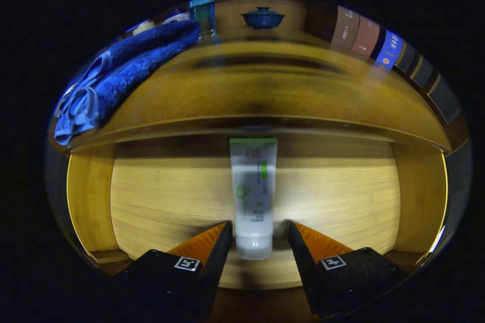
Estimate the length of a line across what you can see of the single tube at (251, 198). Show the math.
Real span ≈ 3.8 cm
Opposite edges: (234, 198), (273, 198)
Apparent span = 273 - 234 = 39 px
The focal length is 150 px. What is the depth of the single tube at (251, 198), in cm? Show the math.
Depth = focal length * real span / apparent span = 150 * 3.8 / 39 = 14.6 cm
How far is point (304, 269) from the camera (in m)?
0.075
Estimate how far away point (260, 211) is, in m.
0.137
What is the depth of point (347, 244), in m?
0.141
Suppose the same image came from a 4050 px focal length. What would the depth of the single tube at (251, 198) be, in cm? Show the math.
Depth = focal length * real span / apparent span = 4050 * 3.8 / 39 = 394.6 cm
